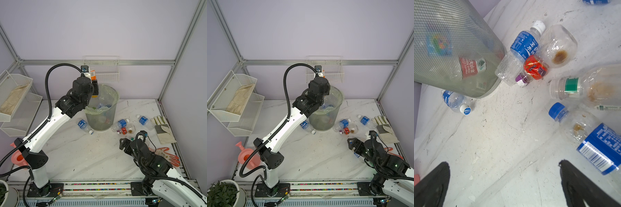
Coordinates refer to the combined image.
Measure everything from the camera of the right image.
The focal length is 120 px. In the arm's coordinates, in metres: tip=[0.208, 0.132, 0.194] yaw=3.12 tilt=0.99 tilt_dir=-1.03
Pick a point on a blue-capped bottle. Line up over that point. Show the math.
Blue-capped bottle: pixel (604, 148)
Spot straight below the gripper: (559, 151)
Gap right in the picture ≈ 0.070 m
Gap up in the picture ≈ 0.009 m
Picture right, in the arm's axes = (cos(yaw), sin(yaw)) = (cos(3.12), sin(3.12)) = (-1.000, 0.022)
Picture up, in the arm's axes = (-sin(yaw), cos(yaw)) = (-0.022, -1.000)
Move = gap right · picture right + gap up · picture up = 0.070 · (-1.000, 0.022) + 0.009 · (-0.022, -1.000) = (-0.070, -0.007) m
Goal = tip + move = (0.208, 0.132) + (-0.070, -0.007) = (0.138, 0.125) m
Distance to move = √((-0.070)² + (-0.007)²) = 0.070 m
Lined up before the move (within 0.02 m)? 0.070 ≥ 0.02, so no
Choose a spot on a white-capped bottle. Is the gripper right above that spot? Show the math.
White-capped bottle: pixel (524, 45)
Spot straight below the gripper: (559, 151)
Gap right in the picture ≈ -0.032 m
Gap up in the picture ≈ 0.219 m
Picture right, in the arm's axes = (cos(yaw), sin(yaw)) = (cos(3.12), sin(3.12)) = (-1.000, 0.022)
Picture up, in the arm's axes = (-sin(yaw), cos(yaw)) = (-0.022, -1.000)
Move = gap right · picture right + gap up · picture up = -0.032 · (-1.000, 0.022) + 0.219 · (-0.022, -1.000) = (0.027, -0.220) m
Goal = tip + move = (0.208, 0.132) + (0.027, -0.220) = (0.235, -0.088) m
Distance to move = √(0.027² + (-0.220)²) = 0.222 m
Lined up (within 0.02 m)? 0.222 ≥ 0.02, so no
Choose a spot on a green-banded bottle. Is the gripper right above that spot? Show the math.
Green-banded bottle: pixel (608, 89)
Spot straight below the gripper: (559, 151)
Gap right in the picture ≈ 0.091 m
Gap up in the picture ≈ 0.086 m
Picture right, in the arm's axes = (cos(yaw), sin(yaw)) = (cos(3.12), sin(3.12)) = (-1.000, 0.022)
Picture up, in the arm's axes = (-sin(yaw), cos(yaw)) = (-0.022, -1.000)
Move = gap right · picture right + gap up · picture up = 0.091 · (-1.000, 0.022) + 0.086 · (-0.022, -1.000) = (-0.093, -0.084) m
Goal = tip + move = (0.208, 0.132) + (-0.093, -0.084) = (0.115, 0.048) m
Distance to move = √((-0.093)² + (-0.084)²) = 0.125 m
Lined up (within 0.02 m)? 0.125 ≥ 0.02, so no
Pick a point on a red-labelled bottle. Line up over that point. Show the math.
Red-labelled bottle: pixel (535, 69)
Spot straight below the gripper: (559, 151)
Gap right in the picture ≈ -0.017 m
Gap up in the picture ≈ 0.161 m
Picture right, in the arm's axes = (cos(yaw), sin(yaw)) = (cos(3.12), sin(3.12)) = (-1.000, 0.022)
Picture up, in the arm's axes = (-sin(yaw), cos(yaw)) = (-0.022, -1.000)
Move = gap right · picture right + gap up · picture up = -0.017 · (-1.000, 0.022) + 0.161 · (-0.022, -1.000) = (0.013, -0.161) m
Goal = tip + move = (0.208, 0.132) + (0.013, -0.161) = (0.221, -0.029) m
Distance to move = √(0.013² + (-0.161)²) = 0.162 m
Lined up before the move (within 0.02 m)? 0.162 ≥ 0.02, so no
